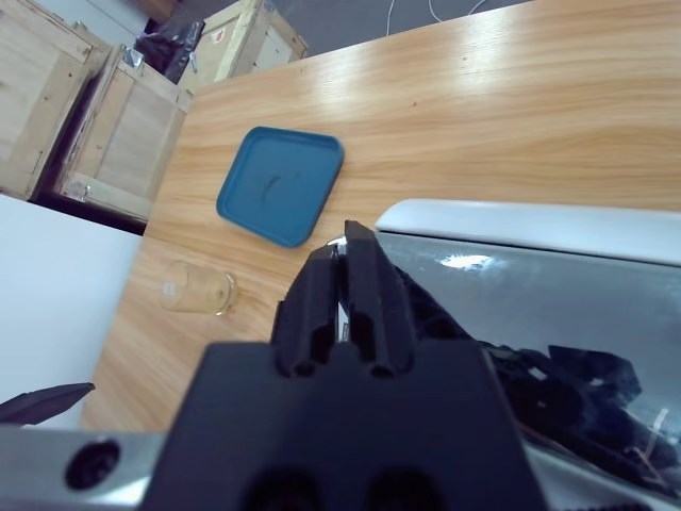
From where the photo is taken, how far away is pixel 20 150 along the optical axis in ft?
2.904

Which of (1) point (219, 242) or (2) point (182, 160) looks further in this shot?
(2) point (182, 160)

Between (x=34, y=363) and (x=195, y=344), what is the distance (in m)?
0.404

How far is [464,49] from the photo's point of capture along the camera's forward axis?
345 mm

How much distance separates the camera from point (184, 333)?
1.667 feet

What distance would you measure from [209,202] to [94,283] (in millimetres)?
355

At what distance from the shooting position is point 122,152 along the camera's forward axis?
34.54 inches

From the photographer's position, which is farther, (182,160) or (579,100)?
(182,160)

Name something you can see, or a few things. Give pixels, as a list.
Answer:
- small clear glass [197, 291]

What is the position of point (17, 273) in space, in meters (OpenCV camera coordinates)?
(-0.617, 0.006, 0.570)

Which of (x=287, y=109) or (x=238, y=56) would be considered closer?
(x=287, y=109)

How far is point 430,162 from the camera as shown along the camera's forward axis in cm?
33.9

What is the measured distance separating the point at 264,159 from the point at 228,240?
0.455ft

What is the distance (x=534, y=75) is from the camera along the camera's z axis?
0.981 feet

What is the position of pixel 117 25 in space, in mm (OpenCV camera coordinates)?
(-2104, -2234, 2780)

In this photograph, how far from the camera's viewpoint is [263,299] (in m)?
0.430

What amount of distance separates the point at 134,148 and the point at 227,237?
646 millimetres

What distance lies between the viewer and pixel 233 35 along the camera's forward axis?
3.824 ft
